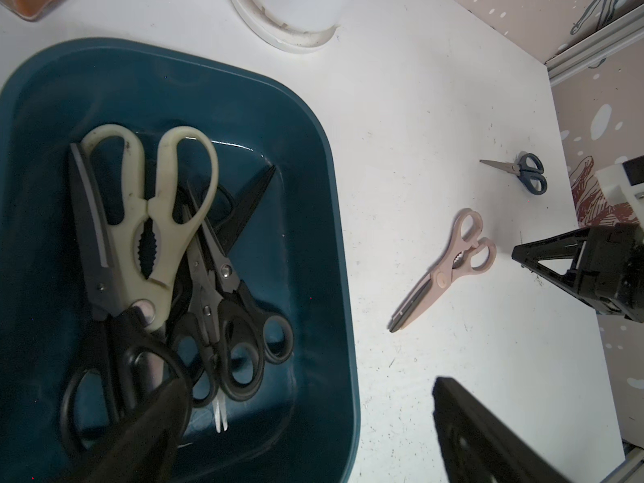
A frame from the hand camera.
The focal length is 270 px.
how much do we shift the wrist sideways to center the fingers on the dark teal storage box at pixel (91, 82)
11.7 cm to the left.
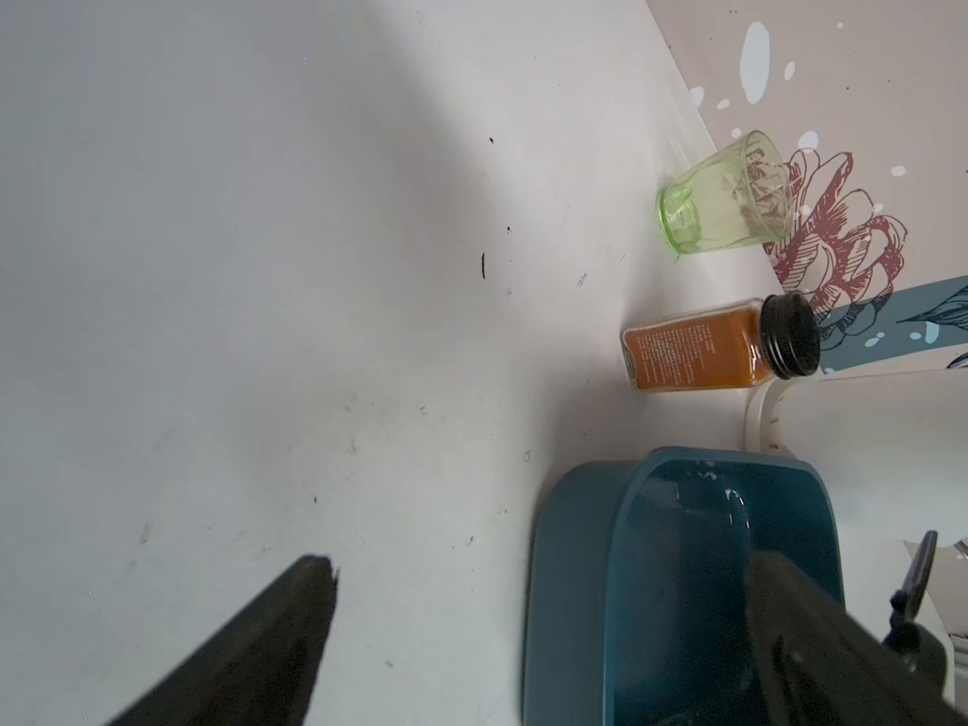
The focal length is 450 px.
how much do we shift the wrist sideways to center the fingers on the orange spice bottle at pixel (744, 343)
11.0 cm to the right.
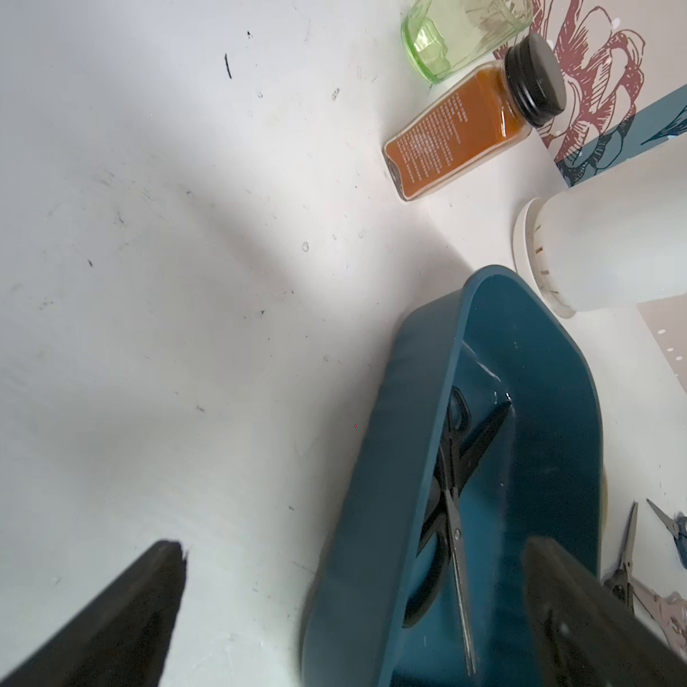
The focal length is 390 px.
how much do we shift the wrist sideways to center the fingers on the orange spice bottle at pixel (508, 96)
8.4 cm to the right.
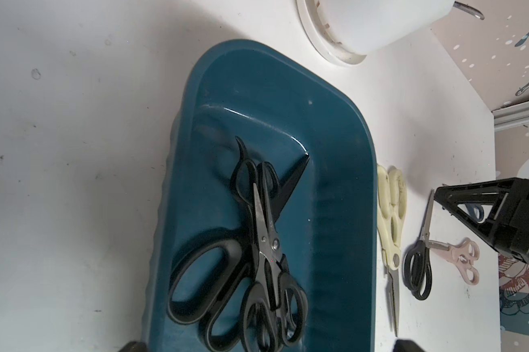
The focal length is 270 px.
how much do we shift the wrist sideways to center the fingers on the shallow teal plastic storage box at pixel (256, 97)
1.2 cm to the left.
